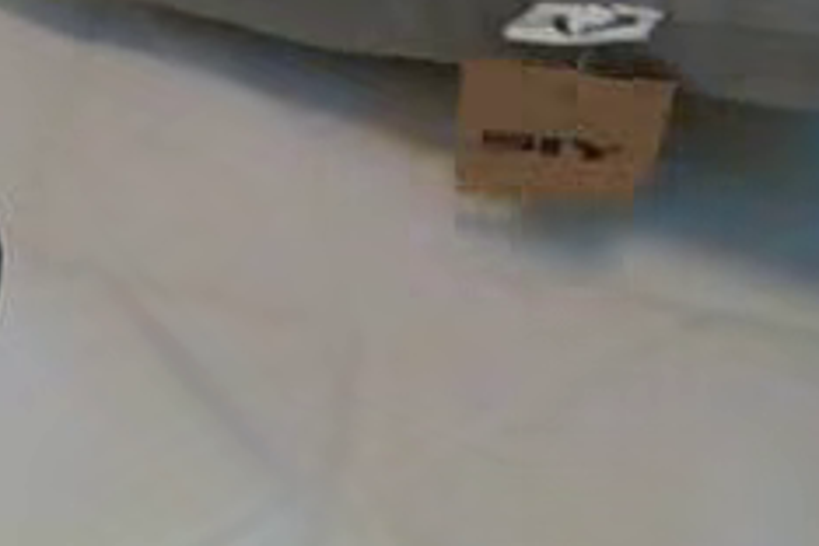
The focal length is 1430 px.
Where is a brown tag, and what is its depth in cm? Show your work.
Position in the image: (551, 131)
Edges: (458, 123), (664, 137)
Apparent span = √((664 − 458)² + (137 − 123)²) = 206 px
True span ≈ 4.4 cm
Distance from the camera = focal length × true span ÷ apparent span = 1430 × 4.4 ÷ 206 = 30.5 cm
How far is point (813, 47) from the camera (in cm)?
27.1
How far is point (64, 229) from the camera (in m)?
0.34
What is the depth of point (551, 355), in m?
0.30
